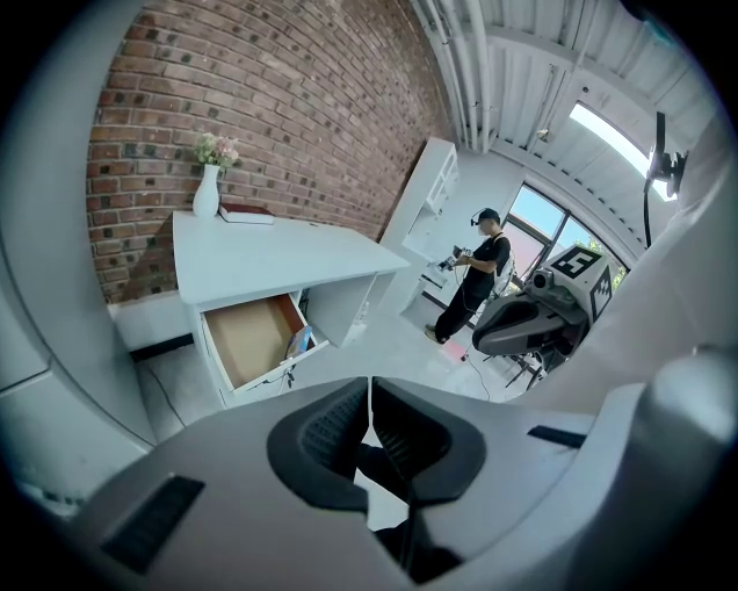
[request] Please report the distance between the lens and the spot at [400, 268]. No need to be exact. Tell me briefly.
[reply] Looks like 1180mm.
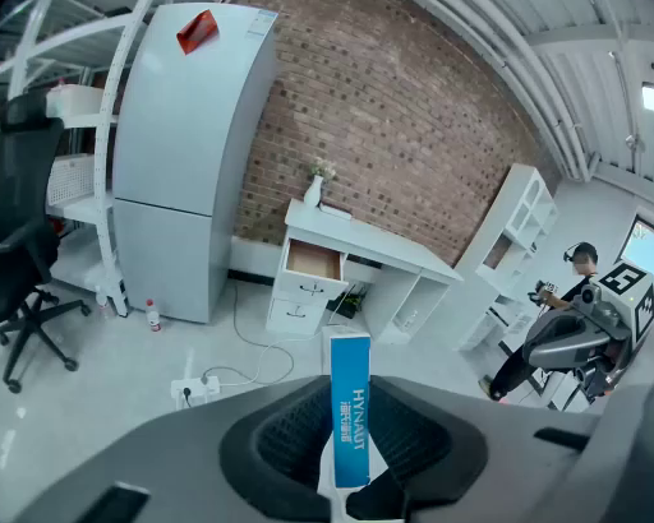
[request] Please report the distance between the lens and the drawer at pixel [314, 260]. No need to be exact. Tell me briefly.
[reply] Looks like 1169mm.
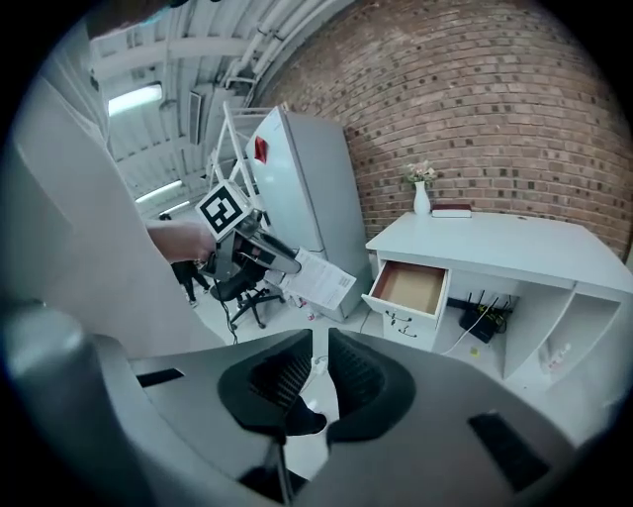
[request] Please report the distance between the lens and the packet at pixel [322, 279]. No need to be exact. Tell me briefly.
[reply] Looks like 299mm.
